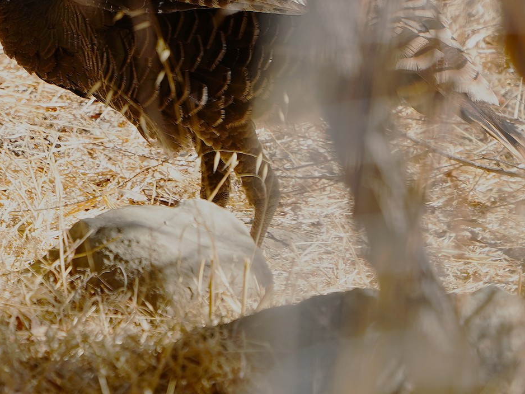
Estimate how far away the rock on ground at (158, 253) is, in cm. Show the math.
Opposite edges: (72, 259), (268, 264)
Real size ≈ 20.2 cm
Apparent size = √((268 - 72)² + (264 - 259)²) = 196 px
Focal length ≈ 10130 px
Depth = focal length × real size / apparent size = 10130 × 20.2 / 196 = 1044.0 cm
